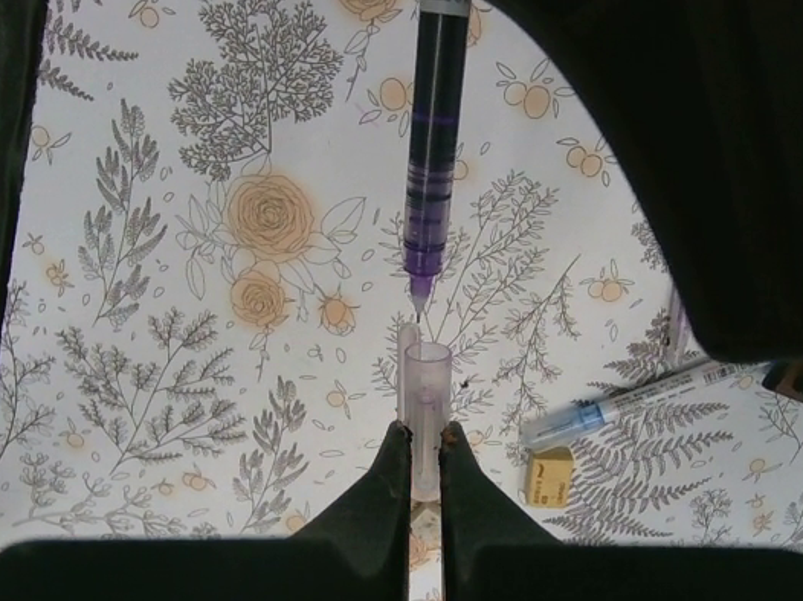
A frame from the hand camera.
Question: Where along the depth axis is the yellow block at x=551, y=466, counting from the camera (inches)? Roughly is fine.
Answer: 13 inches.

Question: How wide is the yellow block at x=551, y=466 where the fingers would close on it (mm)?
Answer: 22 millimeters.

